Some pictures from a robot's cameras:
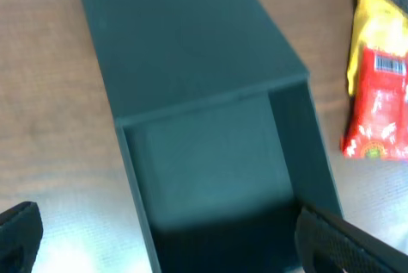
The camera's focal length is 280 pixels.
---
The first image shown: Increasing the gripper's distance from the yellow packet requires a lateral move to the left.
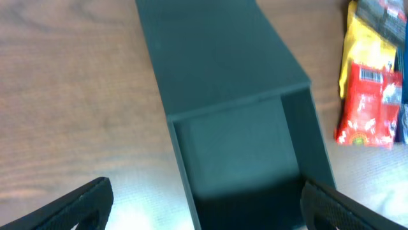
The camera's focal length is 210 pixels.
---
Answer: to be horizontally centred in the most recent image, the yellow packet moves left.
